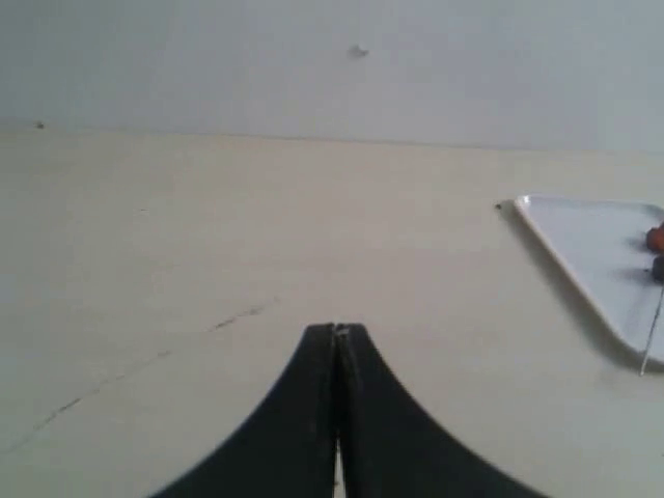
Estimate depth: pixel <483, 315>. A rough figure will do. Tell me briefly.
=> Somewhere near 42cm.
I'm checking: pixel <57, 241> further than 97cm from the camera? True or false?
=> false
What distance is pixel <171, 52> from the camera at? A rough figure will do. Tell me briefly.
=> 60cm.
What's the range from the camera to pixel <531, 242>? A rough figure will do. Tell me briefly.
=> It's roughly 52cm from the lens.
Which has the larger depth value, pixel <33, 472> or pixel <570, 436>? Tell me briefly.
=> It's pixel <570, 436>.
